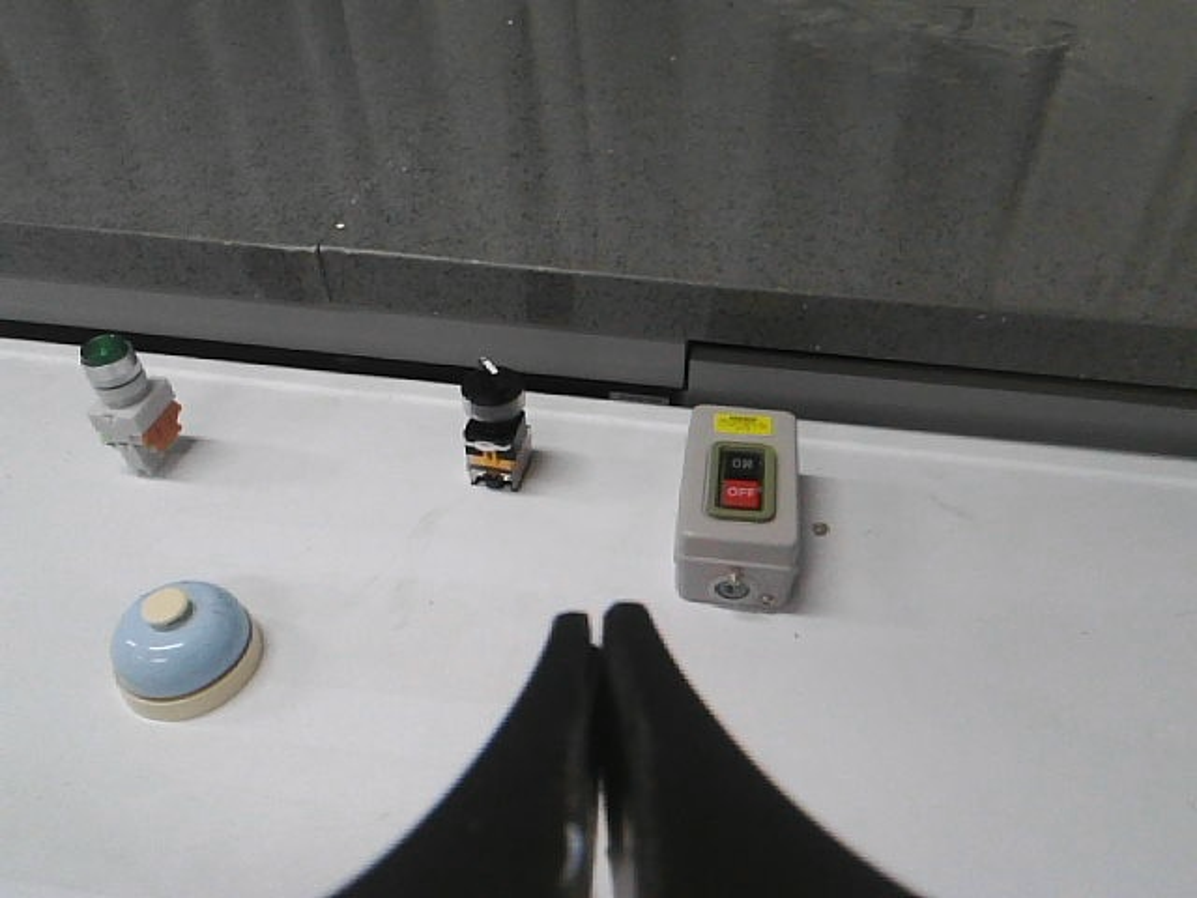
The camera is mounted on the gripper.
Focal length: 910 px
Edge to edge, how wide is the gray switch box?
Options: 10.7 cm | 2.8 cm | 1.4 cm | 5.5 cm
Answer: 5.5 cm
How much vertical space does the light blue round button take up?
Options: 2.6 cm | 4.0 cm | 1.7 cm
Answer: 4.0 cm
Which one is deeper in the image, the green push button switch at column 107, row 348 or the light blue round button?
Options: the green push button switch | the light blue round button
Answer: the green push button switch
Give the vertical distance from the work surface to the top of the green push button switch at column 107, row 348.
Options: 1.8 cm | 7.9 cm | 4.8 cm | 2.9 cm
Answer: 7.9 cm
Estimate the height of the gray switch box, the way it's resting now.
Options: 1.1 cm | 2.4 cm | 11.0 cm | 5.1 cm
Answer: 5.1 cm
